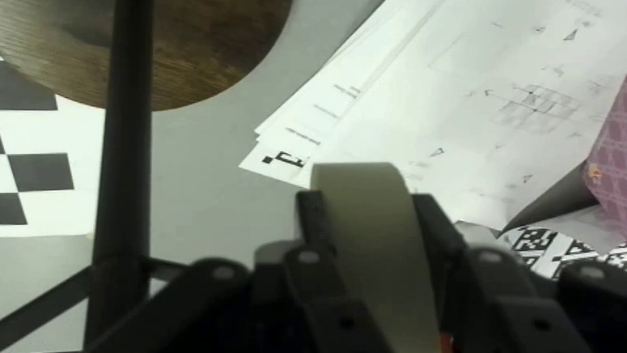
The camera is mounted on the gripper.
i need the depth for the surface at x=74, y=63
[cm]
32 cm

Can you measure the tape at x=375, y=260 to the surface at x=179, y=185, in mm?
302 mm

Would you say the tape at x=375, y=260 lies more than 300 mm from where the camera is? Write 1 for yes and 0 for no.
0

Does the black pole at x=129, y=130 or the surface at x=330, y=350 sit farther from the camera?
the black pole at x=129, y=130

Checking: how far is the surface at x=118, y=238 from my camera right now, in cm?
19 cm

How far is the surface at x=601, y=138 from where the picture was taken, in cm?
46 cm

